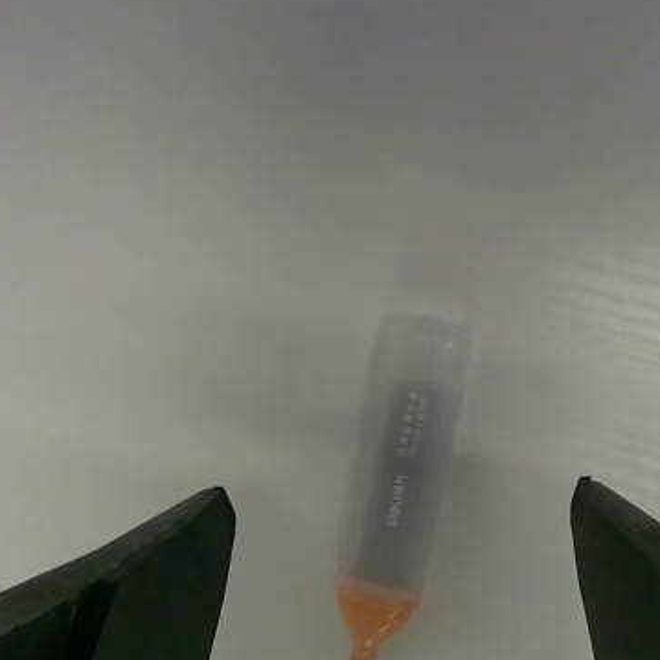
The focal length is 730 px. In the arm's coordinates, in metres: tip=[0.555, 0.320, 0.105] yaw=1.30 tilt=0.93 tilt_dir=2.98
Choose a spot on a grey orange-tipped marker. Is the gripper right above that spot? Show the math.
Grey orange-tipped marker: pixel (396, 449)
Spot straight below the gripper: (437, 482)
Offset right in the picture ≈ -0.011 m
Offset up in the picture ≈ 0.009 m
Picture right, in the arm's axes = (cos(yaw), sin(yaw)) = (cos(1.30), sin(1.30)) = (0.267, 0.964)
Picture up, in the arm's axes = (-sin(yaw), cos(yaw)) = (-0.964, 0.267)
Move = offset right · picture right + offset up · picture up = -0.011 · (0.267, 0.964) + 0.009 · (-0.964, 0.267) = (-0.012, -0.008) m
Target = tip + move = (0.555, 0.320) + (-0.012, -0.008) = (0.543, 0.312) m
Length of the move = √((-0.012)² + (-0.008)²) = 0.014 m
Lined up (within 0.02 m)? 0.014 < 0.02, so yes
